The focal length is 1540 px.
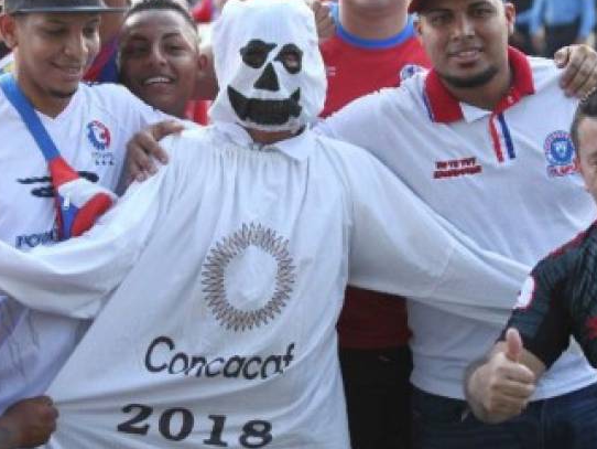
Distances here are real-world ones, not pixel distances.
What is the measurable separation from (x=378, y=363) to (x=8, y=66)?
1815 mm

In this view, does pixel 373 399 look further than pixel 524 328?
Yes

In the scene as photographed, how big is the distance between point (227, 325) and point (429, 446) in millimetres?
977

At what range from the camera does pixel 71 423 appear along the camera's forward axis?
4.52 metres

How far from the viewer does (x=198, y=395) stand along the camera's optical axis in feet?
14.9

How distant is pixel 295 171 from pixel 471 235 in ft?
2.14

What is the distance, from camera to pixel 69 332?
4610 mm

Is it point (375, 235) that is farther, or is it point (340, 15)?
point (340, 15)

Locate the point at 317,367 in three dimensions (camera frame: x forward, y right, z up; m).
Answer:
(4.64, 0.06, -0.43)

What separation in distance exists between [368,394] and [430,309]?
0.52 m

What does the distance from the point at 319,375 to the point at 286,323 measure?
0.23 meters

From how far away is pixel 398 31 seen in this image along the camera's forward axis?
5638 millimetres

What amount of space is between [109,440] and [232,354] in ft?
1.48

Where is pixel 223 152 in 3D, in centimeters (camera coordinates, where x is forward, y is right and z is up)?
(465, -23, 22)

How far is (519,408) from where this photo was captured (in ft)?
14.0

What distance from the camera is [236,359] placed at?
452 centimetres

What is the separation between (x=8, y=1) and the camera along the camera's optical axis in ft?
15.8

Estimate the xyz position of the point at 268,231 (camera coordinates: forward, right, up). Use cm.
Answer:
(451, -9, -2)

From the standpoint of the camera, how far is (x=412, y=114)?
502 cm

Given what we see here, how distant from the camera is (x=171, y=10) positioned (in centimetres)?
544
